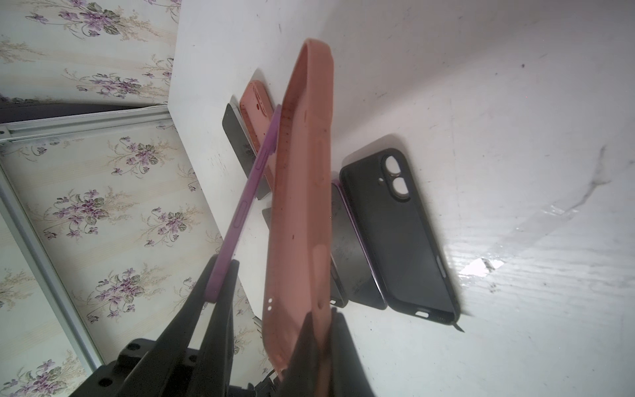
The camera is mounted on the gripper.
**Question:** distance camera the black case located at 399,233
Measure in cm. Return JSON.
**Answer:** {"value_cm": 20.3}

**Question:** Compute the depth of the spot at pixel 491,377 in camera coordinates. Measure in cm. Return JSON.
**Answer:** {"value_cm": 18.8}

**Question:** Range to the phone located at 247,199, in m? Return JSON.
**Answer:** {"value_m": 0.144}

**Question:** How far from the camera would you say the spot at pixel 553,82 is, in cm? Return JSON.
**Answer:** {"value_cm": 10.9}

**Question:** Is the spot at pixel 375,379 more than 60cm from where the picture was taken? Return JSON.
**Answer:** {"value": false}

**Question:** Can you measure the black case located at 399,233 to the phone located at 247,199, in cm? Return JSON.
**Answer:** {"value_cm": 13.6}

